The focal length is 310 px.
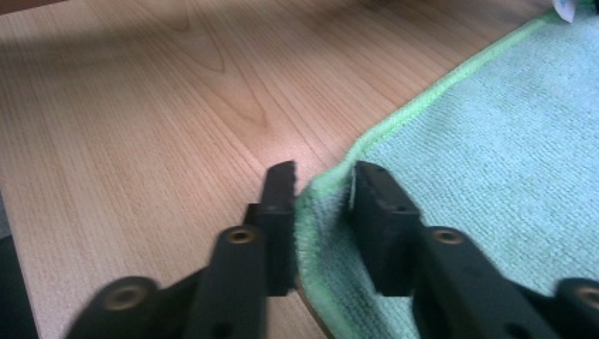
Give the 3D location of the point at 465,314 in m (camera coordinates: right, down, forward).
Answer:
(0.028, 0.024, 0.050)

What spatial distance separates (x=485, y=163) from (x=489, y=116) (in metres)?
0.027

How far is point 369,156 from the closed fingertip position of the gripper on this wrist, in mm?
29

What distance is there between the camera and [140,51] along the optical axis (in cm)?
15.7

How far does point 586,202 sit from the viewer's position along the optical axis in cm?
11.7

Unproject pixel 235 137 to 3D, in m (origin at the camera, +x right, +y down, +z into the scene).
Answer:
(-0.027, -0.014, 0.131)

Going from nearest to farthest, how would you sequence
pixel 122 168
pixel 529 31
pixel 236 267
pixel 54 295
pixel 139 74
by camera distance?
1. pixel 236 267
2. pixel 54 295
3. pixel 122 168
4. pixel 139 74
5. pixel 529 31

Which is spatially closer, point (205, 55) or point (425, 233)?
point (425, 233)

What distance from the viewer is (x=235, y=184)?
0.119 metres

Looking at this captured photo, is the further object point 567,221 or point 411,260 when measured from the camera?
point 567,221

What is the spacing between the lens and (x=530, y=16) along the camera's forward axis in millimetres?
177

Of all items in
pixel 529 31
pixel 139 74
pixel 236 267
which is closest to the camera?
pixel 236 267

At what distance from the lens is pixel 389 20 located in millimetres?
173

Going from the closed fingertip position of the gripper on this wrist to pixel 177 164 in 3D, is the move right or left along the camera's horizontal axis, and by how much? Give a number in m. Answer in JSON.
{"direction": "left", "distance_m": 0.058}

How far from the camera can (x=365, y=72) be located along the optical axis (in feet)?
0.497

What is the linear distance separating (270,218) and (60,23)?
18.3 cm

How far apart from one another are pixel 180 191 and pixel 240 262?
0.066 metres

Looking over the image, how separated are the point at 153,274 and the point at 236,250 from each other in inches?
2.13

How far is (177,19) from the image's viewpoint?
17.2 cm

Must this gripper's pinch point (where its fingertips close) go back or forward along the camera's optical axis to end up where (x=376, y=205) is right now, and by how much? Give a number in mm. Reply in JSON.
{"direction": "back", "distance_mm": 35}

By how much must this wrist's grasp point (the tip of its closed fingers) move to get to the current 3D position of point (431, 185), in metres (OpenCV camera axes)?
(0.043, -0.002, 0.008)

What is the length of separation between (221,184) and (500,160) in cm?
11.5

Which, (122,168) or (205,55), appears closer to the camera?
(122,168)

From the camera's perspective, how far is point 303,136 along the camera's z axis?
13.1cm

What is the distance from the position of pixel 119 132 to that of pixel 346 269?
110 mm

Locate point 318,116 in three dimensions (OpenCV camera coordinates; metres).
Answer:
(0.009, -0.024, 0.137)

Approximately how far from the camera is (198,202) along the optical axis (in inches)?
4.53
